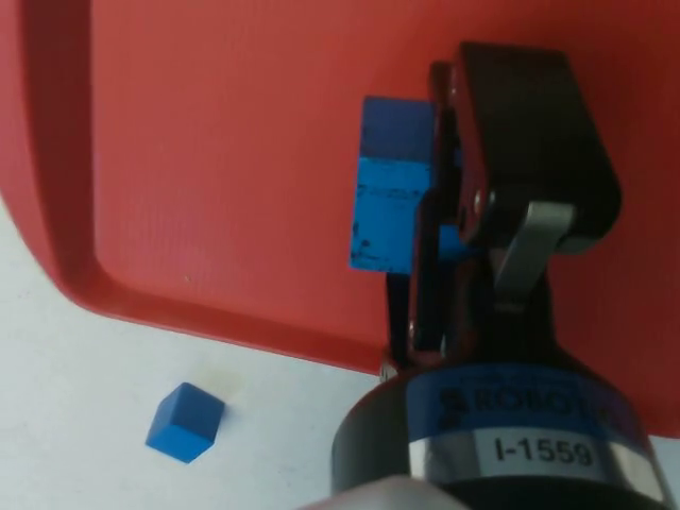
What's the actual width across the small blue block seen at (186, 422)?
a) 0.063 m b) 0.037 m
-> b)
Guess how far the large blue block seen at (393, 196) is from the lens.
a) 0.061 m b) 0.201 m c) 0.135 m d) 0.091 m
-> b)
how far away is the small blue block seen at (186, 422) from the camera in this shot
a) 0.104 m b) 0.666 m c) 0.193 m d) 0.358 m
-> d)
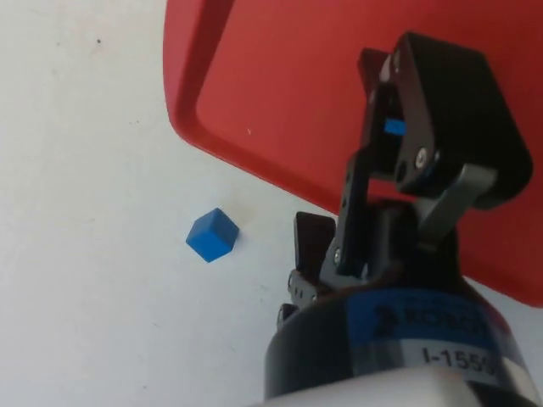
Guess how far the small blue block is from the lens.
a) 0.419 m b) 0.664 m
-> a)
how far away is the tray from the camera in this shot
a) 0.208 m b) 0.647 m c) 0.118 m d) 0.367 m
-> d)
